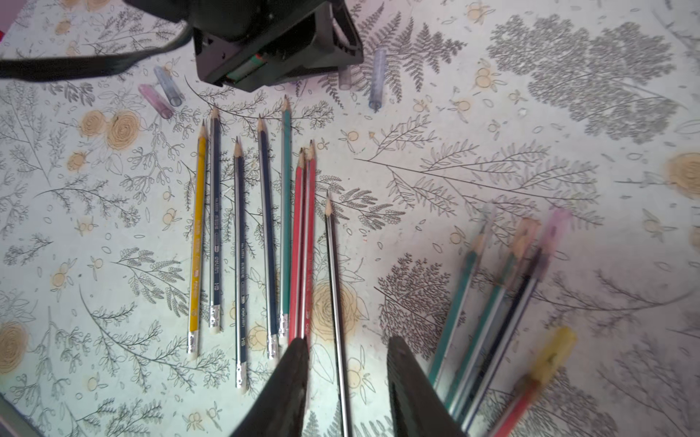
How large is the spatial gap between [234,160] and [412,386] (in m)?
0.198

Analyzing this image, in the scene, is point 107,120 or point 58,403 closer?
point 58,403

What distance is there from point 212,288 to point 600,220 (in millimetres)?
275

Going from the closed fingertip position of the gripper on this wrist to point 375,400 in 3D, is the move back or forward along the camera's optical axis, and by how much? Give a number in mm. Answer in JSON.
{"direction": "forward", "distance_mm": 65}

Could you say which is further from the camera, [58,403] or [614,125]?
[58,403]

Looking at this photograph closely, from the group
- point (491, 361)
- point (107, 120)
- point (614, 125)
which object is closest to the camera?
point (491, 361)

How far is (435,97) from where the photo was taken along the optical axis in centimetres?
19.7

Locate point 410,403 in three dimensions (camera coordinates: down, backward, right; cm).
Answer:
(4.7, -6.5, 1.7)

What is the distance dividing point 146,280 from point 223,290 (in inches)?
2.84

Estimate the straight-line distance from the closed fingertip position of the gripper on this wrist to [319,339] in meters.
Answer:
0.087

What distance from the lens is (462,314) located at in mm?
163

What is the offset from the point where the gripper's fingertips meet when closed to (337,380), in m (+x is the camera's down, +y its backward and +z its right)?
(0.054, -0.071, -0.007)

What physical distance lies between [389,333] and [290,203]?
114 millimetres

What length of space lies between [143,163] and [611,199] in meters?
0.374

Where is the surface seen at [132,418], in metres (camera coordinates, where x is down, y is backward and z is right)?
(0.143, -0.185, -0.161)

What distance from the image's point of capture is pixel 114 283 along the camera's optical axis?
210 mm

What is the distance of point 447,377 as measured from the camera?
0.157m

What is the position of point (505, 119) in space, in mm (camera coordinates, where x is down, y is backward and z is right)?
(-67, -184, 120)

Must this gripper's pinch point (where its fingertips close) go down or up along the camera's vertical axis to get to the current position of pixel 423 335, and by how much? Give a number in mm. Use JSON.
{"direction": "down", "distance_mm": 25}

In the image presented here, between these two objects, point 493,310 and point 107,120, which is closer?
point 493,310

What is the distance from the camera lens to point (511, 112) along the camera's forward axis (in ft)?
0.606

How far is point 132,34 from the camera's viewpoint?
0.266 meters

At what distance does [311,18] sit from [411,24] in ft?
0.454

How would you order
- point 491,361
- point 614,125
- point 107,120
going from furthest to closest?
point 107,120 → point 614,125 → point 491,361

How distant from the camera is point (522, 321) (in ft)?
0.515

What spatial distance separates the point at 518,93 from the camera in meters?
0.187

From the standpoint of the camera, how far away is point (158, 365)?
0.189m
